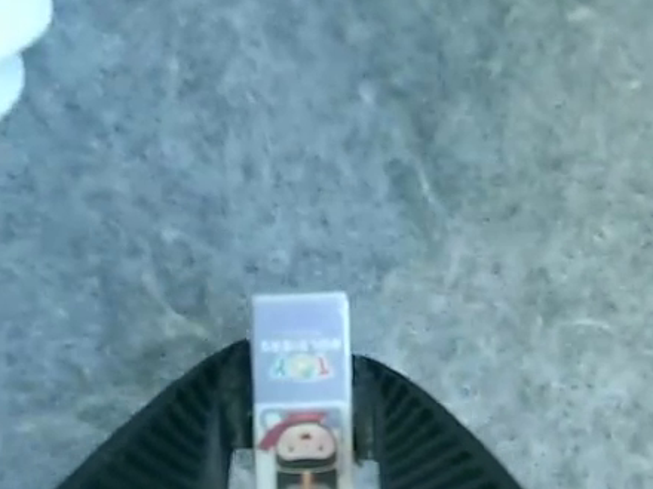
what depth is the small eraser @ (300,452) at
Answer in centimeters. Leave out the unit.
11.1

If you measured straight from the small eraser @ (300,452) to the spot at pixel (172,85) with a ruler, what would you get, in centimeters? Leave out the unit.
7.2

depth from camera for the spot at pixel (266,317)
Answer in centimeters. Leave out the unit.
11.0

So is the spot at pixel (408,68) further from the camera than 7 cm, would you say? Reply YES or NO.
YES

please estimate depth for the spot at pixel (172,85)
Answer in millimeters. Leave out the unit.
129

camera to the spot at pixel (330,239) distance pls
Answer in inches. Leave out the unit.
5.5

